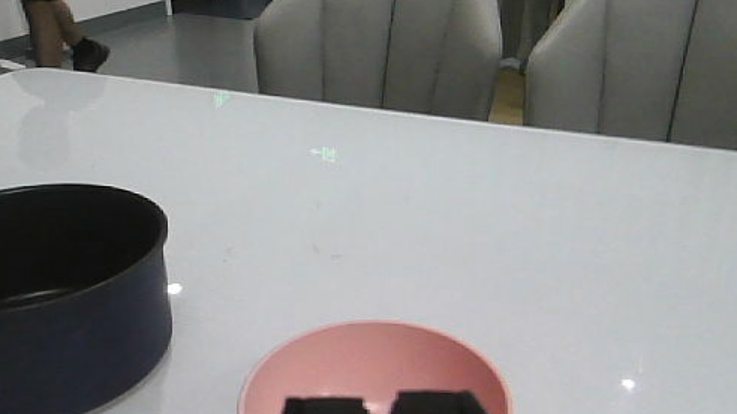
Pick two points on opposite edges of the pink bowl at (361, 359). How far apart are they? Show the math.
True size ≈ 13.4 cm
Edge pixels: (242, 391), (500, 378)
Size in the image = √((500 − 242)² + (391 − 378)²) = 258 px
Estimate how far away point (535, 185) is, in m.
0.756
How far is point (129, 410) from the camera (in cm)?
44.5
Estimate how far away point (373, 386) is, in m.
0.426
